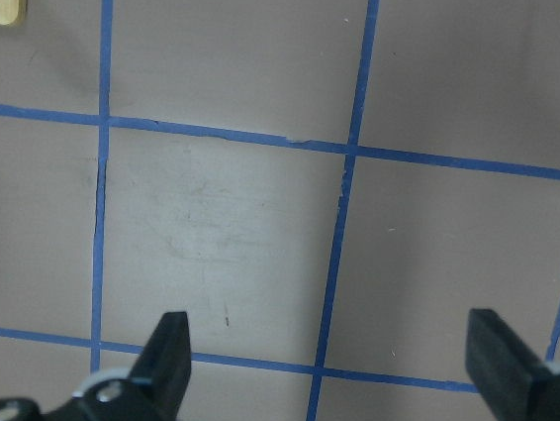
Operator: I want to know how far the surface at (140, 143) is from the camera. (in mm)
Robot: Around 446 mm
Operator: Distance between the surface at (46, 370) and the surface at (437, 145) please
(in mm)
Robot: Around 470 mm
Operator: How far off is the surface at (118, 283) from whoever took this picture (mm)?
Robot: Around 479 mm
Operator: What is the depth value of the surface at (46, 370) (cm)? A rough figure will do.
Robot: Around 51 cm
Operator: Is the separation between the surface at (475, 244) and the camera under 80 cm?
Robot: Yes
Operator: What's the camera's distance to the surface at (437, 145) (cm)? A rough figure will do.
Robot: Around 43 cm
